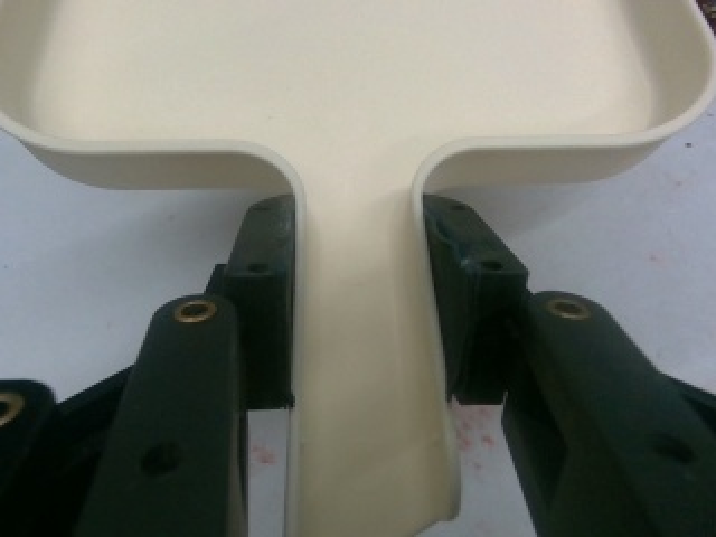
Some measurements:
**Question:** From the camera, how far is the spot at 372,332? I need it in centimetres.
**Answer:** about 9.8 centimetres

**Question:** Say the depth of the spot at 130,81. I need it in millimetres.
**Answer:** about 121 millimetres

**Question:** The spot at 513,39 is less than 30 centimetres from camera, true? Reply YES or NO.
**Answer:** YES

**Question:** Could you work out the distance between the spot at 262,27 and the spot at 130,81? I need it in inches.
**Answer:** about 1.5 inches

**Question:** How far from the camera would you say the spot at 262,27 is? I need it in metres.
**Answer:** about 0.134 metres

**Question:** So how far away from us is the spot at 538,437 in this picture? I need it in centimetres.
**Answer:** about 6.9 centimetres

